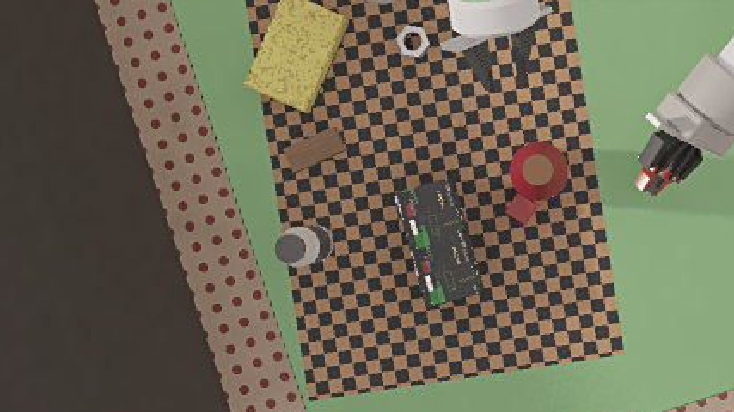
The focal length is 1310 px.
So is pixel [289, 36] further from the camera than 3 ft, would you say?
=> yes
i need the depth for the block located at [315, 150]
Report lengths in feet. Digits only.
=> 4.8
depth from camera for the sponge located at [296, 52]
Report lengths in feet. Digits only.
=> 4.8
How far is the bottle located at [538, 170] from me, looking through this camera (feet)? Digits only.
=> 4.2
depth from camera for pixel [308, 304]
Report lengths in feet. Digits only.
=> 4.9
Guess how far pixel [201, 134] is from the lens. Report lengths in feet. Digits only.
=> 7.6
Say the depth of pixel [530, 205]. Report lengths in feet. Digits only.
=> 4.7
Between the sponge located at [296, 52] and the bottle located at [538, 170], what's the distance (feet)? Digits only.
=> 1.1
